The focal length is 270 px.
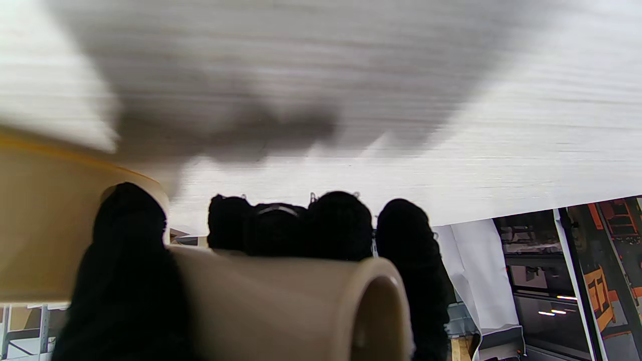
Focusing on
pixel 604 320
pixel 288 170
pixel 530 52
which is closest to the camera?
pixel 530 52

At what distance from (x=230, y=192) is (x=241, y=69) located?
0.133m

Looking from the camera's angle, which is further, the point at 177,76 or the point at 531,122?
the point at 531,122

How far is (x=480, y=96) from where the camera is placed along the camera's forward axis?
81mm

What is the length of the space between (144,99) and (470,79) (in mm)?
88

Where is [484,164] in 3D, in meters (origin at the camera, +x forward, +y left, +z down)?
(0.150, -0.096, -0.012)

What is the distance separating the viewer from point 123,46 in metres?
0.056

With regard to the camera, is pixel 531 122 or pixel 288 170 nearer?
pixel 531 122

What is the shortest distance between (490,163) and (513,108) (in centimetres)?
6.8

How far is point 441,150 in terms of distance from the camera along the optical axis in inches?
4.86

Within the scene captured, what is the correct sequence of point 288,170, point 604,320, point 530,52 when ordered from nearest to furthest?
1. point 530,52
2. point 288,170
3. point 604,320

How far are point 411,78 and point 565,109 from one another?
0.062 m

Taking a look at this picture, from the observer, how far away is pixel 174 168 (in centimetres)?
13.2

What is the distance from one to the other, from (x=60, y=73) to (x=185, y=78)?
2.8cm

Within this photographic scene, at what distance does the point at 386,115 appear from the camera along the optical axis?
0.296 feet

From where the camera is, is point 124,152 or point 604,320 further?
point 604,320

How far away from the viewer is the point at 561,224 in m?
0.926

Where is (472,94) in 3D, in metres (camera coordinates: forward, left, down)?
(0.079, -0.047, -0.027)

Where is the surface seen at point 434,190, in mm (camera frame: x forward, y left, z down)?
(210, -95, 3)

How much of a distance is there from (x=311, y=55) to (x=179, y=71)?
1.23 inches

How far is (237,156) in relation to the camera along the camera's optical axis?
121 mm

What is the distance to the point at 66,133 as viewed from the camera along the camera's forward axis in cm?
8.9

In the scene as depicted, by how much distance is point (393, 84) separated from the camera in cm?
7.3
